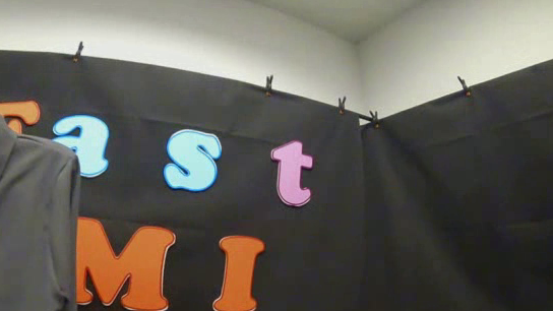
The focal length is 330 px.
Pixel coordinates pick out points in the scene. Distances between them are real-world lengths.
What is the Euclidean distance between the point at [299, 230] and the point at [241, 49]? Answer in a sentence.

It's about 177 centimetres.

delta depth the point at [152, 22] vs the point at [310, 211]? Tell me briefly.

76 centimetres.

Now find how far the point at [514, 151] is from the point at [310, 211]. Tell me briefly.

Close to 95 centimetres.

